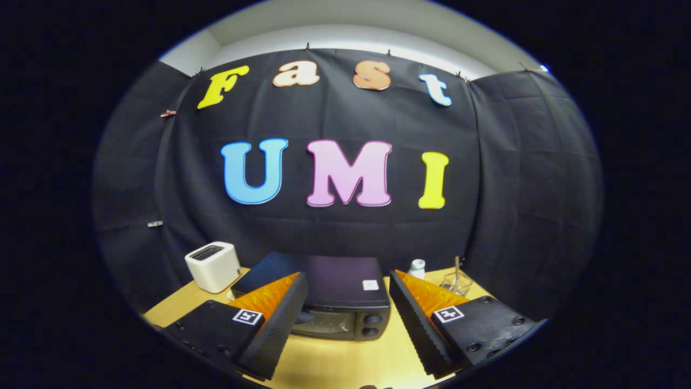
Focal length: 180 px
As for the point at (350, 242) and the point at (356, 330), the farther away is the point at (350, 242).
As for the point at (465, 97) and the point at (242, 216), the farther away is the point at (465, 97).
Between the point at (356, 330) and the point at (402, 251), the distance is 59.7 centimeters.
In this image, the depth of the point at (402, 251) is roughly 81.3 centimeters.
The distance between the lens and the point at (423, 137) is 78.4 centimeters.
